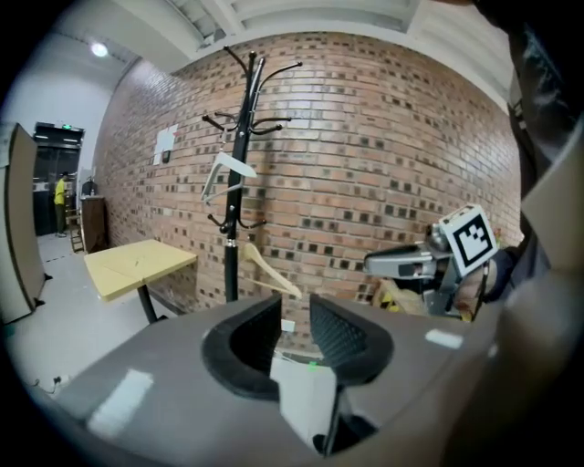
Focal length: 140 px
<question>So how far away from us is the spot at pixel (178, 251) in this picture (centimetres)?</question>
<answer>81 centimetres from the camera.</answer>
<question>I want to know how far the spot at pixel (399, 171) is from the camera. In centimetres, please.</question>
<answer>Somewhere near 54 centimetres.</answer>
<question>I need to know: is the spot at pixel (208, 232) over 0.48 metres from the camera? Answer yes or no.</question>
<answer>yes</answer>
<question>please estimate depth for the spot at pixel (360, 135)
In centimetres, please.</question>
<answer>Close to 55 centimetres.</answer>
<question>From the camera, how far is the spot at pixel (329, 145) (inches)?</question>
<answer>The camera is 23 inches from the spot at pixel (329, 145).</answer>
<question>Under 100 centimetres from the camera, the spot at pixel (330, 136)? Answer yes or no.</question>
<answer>yes</answer>
